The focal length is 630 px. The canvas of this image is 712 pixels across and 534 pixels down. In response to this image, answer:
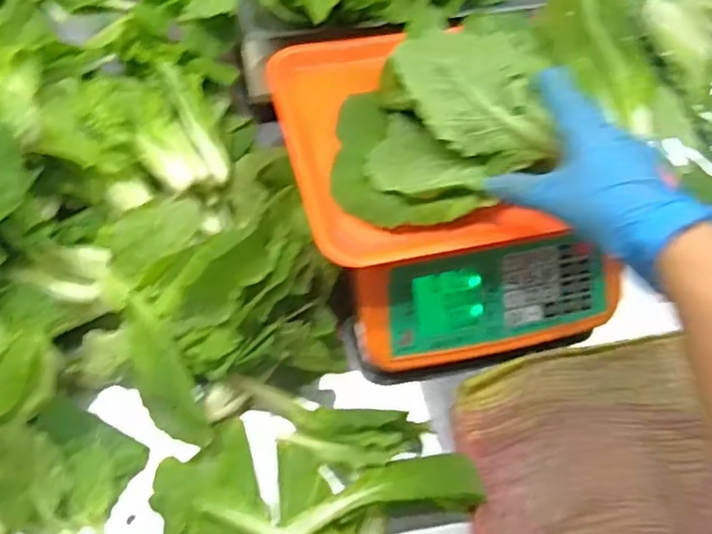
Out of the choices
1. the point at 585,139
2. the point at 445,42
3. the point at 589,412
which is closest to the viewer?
the point at 585,139

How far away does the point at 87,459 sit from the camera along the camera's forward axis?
0.47m

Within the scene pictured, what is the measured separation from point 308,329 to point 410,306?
0.302 ft

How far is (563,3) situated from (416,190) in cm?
24.5

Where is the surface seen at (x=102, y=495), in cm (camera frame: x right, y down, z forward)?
(-18.6, 16.3, 47.2)

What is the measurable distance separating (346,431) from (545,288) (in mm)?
203

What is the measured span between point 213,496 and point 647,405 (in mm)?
349

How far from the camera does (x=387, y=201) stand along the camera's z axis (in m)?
0.48

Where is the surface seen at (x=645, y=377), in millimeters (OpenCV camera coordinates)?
(234, 85, 555)

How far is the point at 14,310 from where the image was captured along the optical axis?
17.92 inches

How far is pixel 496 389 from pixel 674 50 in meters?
0.41

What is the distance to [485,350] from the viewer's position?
21.73 inches

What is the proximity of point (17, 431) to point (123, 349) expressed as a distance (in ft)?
0.30

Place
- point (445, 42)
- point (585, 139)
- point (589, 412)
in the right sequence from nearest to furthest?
1. point (585, 139)
2. point (445, 42)
3. point (589, 412)

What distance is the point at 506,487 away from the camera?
518 millimetres

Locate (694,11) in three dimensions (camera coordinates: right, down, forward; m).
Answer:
(0.369, -0.284, 0.692)

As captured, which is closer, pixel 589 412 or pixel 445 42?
pixel 445 42

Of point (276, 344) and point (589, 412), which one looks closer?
point (276, 344)

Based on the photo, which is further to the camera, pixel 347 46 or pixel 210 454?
pixel 347 46

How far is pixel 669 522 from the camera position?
1.695 ft

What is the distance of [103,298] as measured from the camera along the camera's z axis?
0.49 metres

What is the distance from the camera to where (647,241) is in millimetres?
367

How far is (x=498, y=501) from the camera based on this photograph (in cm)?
51.3
